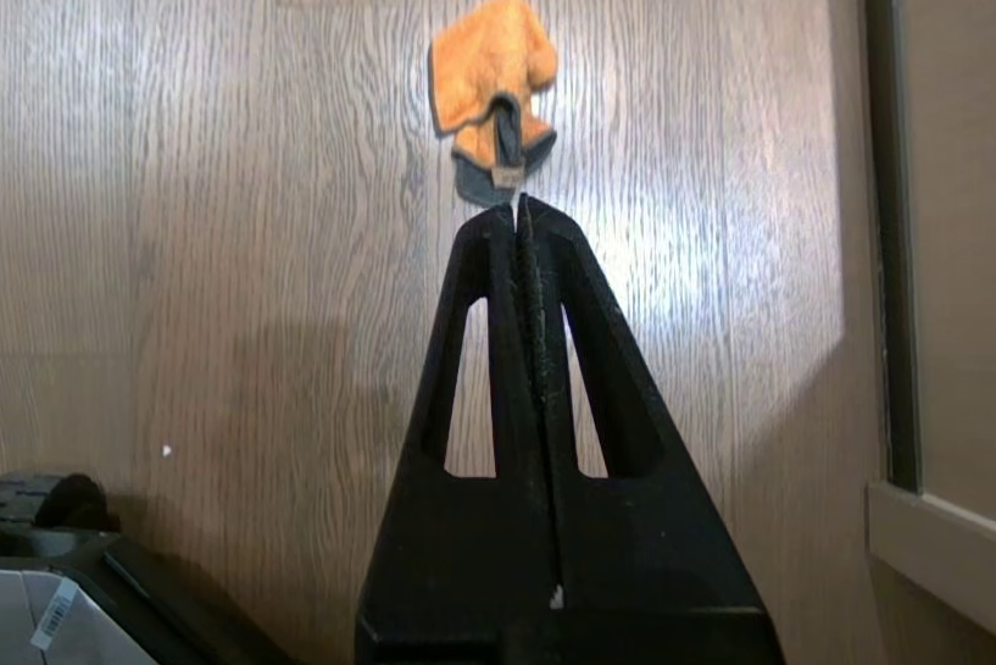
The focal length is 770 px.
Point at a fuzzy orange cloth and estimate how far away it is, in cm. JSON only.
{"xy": [491, 54], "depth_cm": 62.1}
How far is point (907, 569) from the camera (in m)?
0.567
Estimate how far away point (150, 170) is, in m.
0.665
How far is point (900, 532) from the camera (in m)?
0.581
